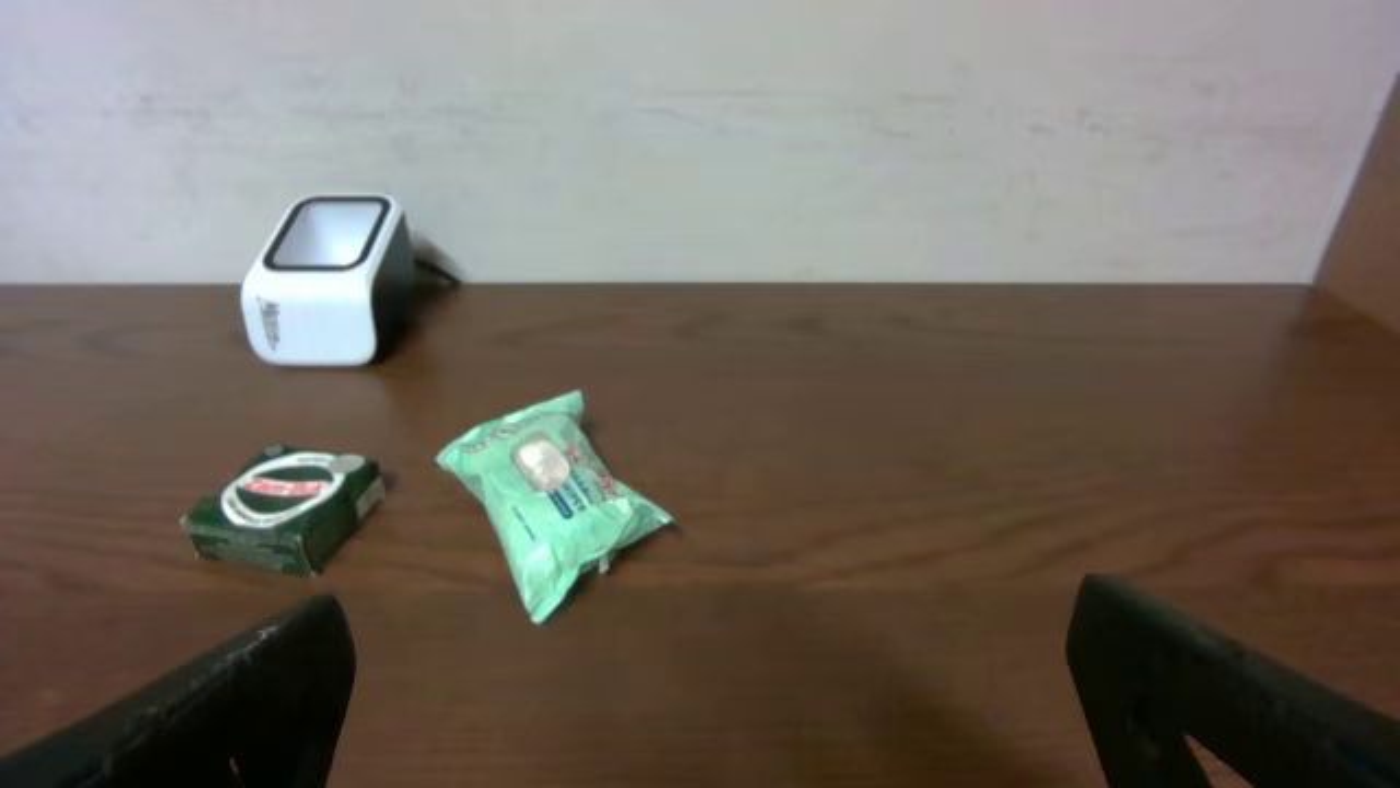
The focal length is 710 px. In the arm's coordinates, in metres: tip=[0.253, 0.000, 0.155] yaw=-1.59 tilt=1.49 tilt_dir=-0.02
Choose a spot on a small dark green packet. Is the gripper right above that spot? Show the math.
Small dark green packet: at (289, 511)
Going straight down, the gripper lands: below the image
Error right in the image ≈ -0.187 m
Error up in the image ≈ 0.187 m
Image right, in the arm's axes = (cos(yaw), sin(yaw)) = (cos(-1.59), sin(-1.59)) = (-0.019, -1.000)
Image up, in the arm's axes = (-sin(yaw), cos(yaw)) = (1.000, -0.019)
Move = error right × image right + error up × image up = -0.187 × (-0.019, -1.000) + 0.187 × (1.000, -0.019) = (0.191, 0.183) m
New position = tip + move = (0.253, 0.000) + (0.191, 0.183) = (0.444, 0.183) m
Distance to move = √(0.191² + 0.183²) = 0.265 m
Lined up (within 0.02 m)? 0.265 ≥ 0.02, so no
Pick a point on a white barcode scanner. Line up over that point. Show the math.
White barcode scanner: at (329, 285)
Going straight down, the gripper lands: below the image
Error right in the image ≈ -0.241 m
Error up in the image ≈ 0.367 m
Image right, in the arm's axes = (cos(yaw), sin(yaw)) = (cos(-1.59), sin(-1.59)) = (-0.019, -1.000)
Image up, in the arm's axes = (-sin(yaw), cos(yaw)) = (1.000, -0.019)
Move = error right × image right + error up × image up = -0.241 × (-0.019, -1.000) + 0.367 × (1.000, -0.019) = (0.372, 0.234) m
New position = tip + move = (0.253, 0.000) + (0.372, 0.234) = (0.625, 0.234) m
Distance to move = √(0.372² + 0.234²) = 0.439 m
Lined up to begin with (within 0.02 m)? 0.439 ≥ 0.02, so no
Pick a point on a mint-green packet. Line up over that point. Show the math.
Mint-green packet: at (565, 513)
Going straight down, the gripper lands: below the image
Error right in the image ≈ -0.059 m
Error up in the image ≈ 0.182 m
Image right, in the arm's axes = (cos(yaw), sin(yaw)) = (cos(-1.59), sin(-1.59)) = (-0.019, -1.000)
Image up, in the arm's axes = (-sin(yaw), cos(yaw)) = (1.000, -0.019)
Move = error right × image right + error up × image up = -0.059 × (-0.019, -1.000) + 0.182 × (1.000, -0.019) = (0.183, 0.056) m
New position = tip + move = (0.253, 0.000) + (0.183, 0.056) = (0.436, 0.056) m
Distance to move = √(0.183² + 0.056²) = 0.191 m
Lined up to begin with (within 0.02 m)? 0.191 ≥ 0.02, so no
